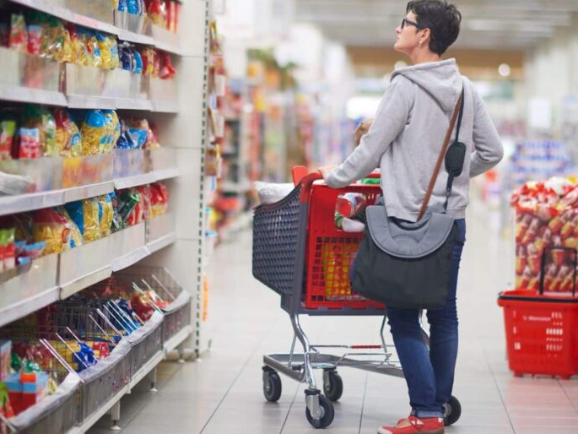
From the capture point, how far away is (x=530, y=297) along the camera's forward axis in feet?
19.8

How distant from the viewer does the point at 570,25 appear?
29891mm

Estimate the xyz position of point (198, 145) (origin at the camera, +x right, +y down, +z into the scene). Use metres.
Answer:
(-0.50, -0.39, 6.23)

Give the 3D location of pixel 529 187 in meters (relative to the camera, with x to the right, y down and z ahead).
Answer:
(1.41, -0.18, 6.61)

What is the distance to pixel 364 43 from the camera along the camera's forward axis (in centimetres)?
4216

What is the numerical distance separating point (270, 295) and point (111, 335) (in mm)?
4542

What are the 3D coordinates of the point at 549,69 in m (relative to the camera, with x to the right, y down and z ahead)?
(7.96, -4.49, 34.28)

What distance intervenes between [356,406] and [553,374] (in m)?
1.33

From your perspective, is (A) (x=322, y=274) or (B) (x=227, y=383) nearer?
(A) (x=322, y=274)

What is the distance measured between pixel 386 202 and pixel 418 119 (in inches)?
14.0

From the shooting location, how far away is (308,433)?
4.79 metres

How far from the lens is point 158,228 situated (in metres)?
5.81

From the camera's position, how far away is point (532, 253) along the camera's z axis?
20.9 feet

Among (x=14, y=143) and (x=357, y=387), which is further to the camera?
(x=357, y=387)

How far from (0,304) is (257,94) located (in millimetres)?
12372

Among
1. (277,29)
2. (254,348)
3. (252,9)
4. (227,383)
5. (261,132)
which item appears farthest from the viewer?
(277,29)

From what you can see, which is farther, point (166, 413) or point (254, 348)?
point (254, 348)

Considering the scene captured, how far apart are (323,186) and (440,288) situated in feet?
2.43

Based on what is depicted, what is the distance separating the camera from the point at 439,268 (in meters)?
4.36

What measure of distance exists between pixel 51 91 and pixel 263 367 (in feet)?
6.71

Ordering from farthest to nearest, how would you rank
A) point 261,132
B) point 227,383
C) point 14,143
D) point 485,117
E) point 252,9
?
point 261,132
point 252,9
point 227,383
point 485,117
point 14,143

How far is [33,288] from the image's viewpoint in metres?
3.75

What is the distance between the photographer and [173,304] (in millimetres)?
5845
